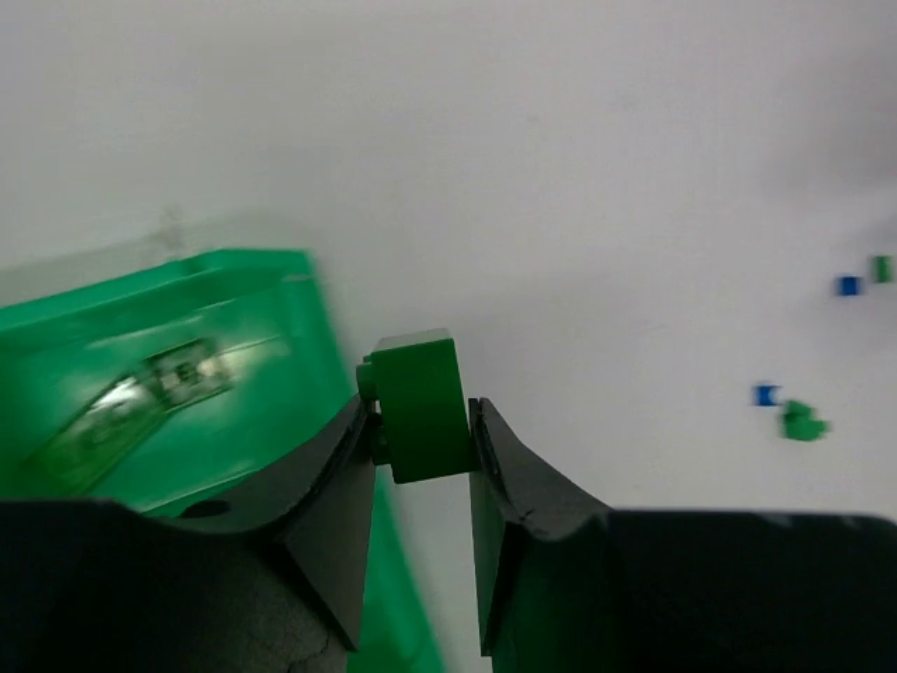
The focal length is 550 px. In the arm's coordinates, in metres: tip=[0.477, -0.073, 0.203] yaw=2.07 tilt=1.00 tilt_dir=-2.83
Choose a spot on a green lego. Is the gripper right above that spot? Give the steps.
Green lego: pixel (409, 372)
Spot straight below the gripper: (424, 405)
Gap right in the picture ~ -0.009 m
Gap up in the picture ~ 0.008 m
Picture right, in the arm's axes = (cos(yaw), sin(yaw)) = (cos(2.07), sin(2.07)) = (-0.479, 0.878)
Picture up, in the arm's axes = (-sin(yaw), cos(yaw)) = (-0.878, -0.479)
Move = gap right * picture right + gap up * picture up = -0.009 * (-0.479, 0.878) + 0.008 * (-0.878, -0.479) = (-0.003, -0.012) m
New position = tip + move = (0.477, -0.073) + (-0.003, -0.012) = (0.474, -0.085) m
Distance to move = sqrt((-0.003)**2 + (-0.012)**2) = 0.012 m
Lined up (within 0.02 m)? 0.012 < 0.02, so yes
